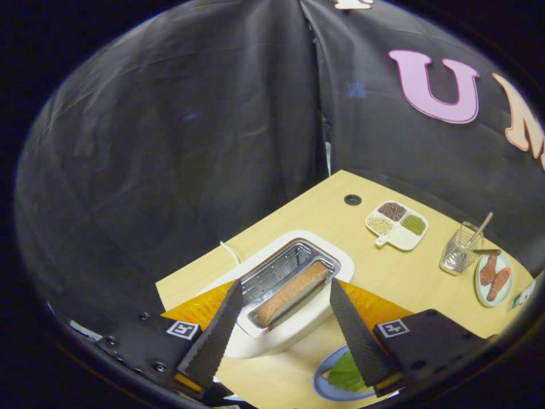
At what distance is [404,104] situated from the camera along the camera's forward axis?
0.409 meters

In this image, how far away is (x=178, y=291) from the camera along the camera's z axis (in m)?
0.371

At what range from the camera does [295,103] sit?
593 millimetres

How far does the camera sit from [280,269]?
0.819 feet

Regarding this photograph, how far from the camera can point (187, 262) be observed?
24.93 inches

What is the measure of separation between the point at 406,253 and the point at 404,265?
40 millimetres

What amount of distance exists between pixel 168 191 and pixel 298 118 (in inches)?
21.27

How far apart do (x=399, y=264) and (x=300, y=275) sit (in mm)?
326

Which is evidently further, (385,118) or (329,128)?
(329,128)

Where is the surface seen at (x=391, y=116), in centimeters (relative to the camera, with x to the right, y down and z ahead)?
(39.6, -35.7, 47.8)

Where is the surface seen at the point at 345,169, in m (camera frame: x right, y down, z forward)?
(0.319, -0.181, 0.768)

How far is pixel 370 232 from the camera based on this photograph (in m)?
0.428

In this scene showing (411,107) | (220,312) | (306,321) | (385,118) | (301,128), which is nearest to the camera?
(220,312)

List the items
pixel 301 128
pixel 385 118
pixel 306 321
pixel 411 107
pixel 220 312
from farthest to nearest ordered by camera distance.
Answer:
1. pixel 301 128
2. pixel 385 118
3. pixel 411 107
4. pixel 306 321
5. pixel 220 312

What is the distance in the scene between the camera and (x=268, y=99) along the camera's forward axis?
0.538 metres

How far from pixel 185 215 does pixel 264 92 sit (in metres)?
0.533

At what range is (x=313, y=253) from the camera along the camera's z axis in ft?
0.773

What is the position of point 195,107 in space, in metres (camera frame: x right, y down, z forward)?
(-0.235, -0.324, 0.442)

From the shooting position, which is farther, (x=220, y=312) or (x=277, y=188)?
(x=277, y=188)

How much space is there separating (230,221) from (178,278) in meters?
0.314

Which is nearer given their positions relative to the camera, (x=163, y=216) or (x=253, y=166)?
(x=163, y=216)

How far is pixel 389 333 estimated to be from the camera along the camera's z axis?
48 millimetres

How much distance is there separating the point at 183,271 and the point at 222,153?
1.352ft
